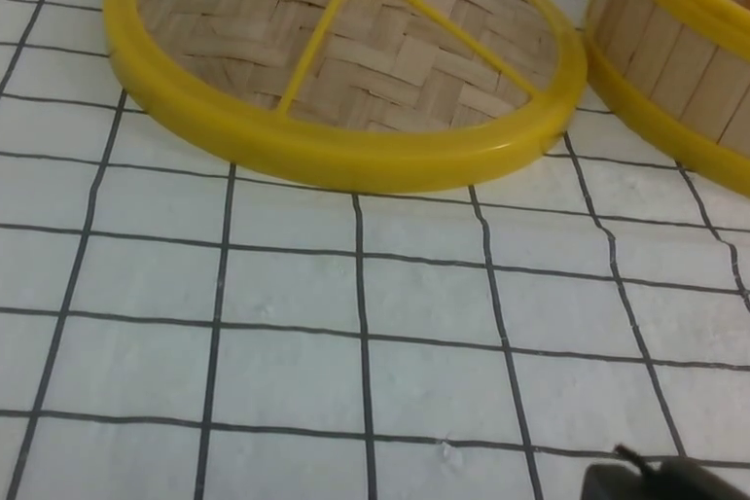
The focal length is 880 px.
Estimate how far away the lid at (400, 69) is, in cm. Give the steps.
Real size: about 21.0 cm
Opposite edges: (113, 69), (586, 69)
Size in the image = 586 - 113 = 473 px
Depth = focal length * real size / size in the image = 880 * 21.0 / 473 = 39.1 cm
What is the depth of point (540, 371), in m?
0.28
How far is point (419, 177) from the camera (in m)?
0.34
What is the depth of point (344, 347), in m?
0.28
